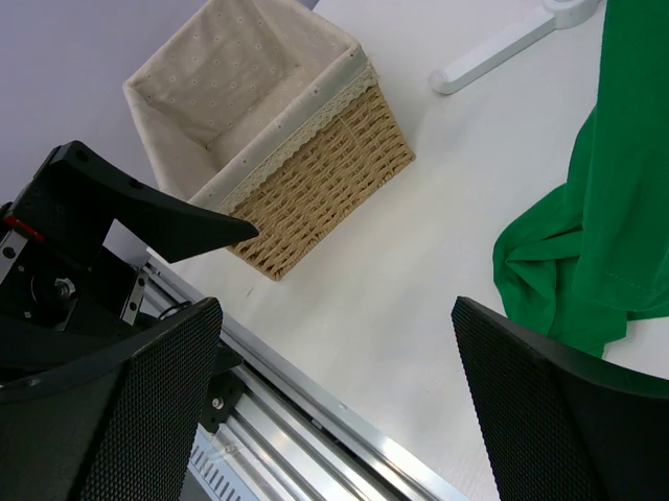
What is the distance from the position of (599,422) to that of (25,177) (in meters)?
0.744

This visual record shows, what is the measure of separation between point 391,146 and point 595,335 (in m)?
0.290

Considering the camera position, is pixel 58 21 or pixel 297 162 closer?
pixel 297 162

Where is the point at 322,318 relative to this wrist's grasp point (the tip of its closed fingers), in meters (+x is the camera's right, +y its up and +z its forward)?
(-0.017, -0.056, 0.336)

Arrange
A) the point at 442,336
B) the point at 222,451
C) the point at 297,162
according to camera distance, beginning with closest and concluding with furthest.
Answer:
the point at 442,336
the point at 297,162
the point at 222,451

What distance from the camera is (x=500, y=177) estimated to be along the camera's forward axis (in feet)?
1.479

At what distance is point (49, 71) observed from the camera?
0.572m

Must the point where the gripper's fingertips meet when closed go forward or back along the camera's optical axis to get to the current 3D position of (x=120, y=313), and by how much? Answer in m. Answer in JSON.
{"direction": "forward", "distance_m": 0.112}

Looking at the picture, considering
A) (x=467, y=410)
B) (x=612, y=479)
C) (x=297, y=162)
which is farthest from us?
(x=297, y=162)

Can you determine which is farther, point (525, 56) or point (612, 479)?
point (525, 56)

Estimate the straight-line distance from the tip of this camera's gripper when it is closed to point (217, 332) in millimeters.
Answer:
44

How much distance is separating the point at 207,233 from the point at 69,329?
0.096m

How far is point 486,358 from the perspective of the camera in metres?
0.118

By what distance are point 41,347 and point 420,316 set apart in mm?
332

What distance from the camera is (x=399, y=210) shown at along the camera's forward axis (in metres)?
0.498

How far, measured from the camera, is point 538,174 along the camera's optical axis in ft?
1.413

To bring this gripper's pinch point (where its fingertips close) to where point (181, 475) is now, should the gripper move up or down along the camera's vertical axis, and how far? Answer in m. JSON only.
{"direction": "down", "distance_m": 0.043}

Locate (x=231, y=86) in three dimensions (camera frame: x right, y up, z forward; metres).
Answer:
(-0.180, 0.284, 0.684)

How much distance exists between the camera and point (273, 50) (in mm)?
674

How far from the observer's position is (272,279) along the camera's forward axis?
21.08 inches

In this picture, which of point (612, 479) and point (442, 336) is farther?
point (442, 336)

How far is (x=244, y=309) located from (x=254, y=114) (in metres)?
0.365

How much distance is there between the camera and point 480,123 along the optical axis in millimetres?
494

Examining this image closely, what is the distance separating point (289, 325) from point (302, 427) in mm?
122

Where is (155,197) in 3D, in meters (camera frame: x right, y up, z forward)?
(-0.115, 0.036, 0.255)

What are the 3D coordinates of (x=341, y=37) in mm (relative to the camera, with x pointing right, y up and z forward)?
(2, 210, 392)

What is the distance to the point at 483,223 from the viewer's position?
437mm
